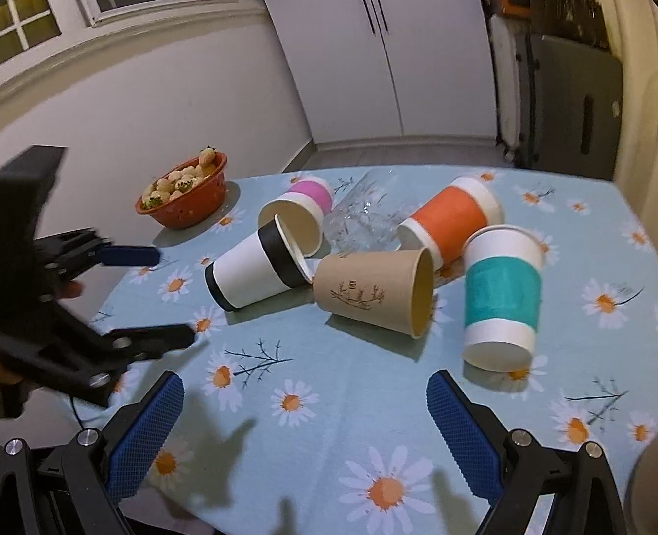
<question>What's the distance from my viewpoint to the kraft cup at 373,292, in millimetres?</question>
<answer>217 millimetres</answer>
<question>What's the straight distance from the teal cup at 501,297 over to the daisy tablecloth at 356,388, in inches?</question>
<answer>5.0 inches</answer>
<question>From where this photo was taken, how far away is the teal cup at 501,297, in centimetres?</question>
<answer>17.9 centimetres</answer>
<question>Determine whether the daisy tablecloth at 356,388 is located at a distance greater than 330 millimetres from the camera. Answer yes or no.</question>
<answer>no</answer>
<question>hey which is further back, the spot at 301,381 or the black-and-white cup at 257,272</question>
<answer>the black-and-white cup at 257,272</answer>
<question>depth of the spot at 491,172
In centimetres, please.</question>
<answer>39.1 centimetres</answer>
